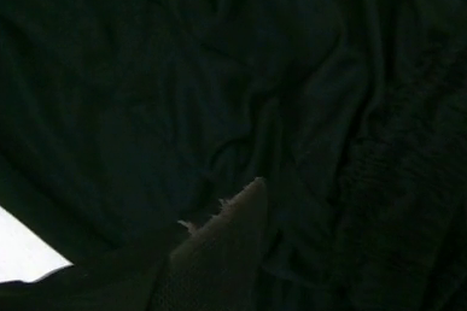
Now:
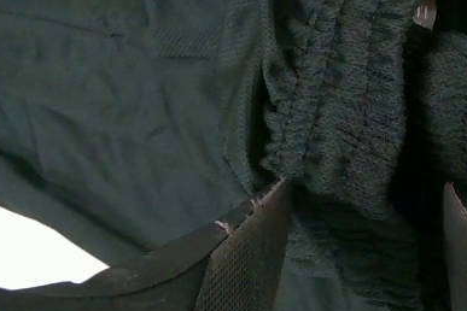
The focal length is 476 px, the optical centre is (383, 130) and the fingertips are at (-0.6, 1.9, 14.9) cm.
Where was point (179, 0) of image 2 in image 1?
[257, 12]
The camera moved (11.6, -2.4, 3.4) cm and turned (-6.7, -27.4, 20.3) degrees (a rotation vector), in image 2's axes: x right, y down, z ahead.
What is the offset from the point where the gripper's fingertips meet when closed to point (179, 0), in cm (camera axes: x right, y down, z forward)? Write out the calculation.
Same point in image 1: (257, 12)
Lens distortion: small
Without the rotation = (257, 12) rotated by (6.7, 27.4, -20.3) degrees = (441, -33)
Shift in x = 441 - 179 = 262 px
Pixels from centre = 441 - 383 = 58 px
Depth = (focal length * move right - pixels from centre * move ahead) / shift = (476 * 11.6 - 58 * 3.4) / 262 = (5521.6 - 197.2) / 262 = 5324.4 / 262 = 20.3 cm
Right of the camera = (x - centre x) * depth / focal length = (179 - 383) * 20.3 / 476 = -8.7 cm
Down from the camera = (y - centre y) * depth / focal length = (0 - 130) * 20.3 / 476 = -5.5 cm
Offset = (right, down, depth) - fingertips = (-8.7, -5.5, 20.3) - (-0.6, 1.9, 14.9) = (-8.1, -7.4, 5.4) cm
Between the fingers? no
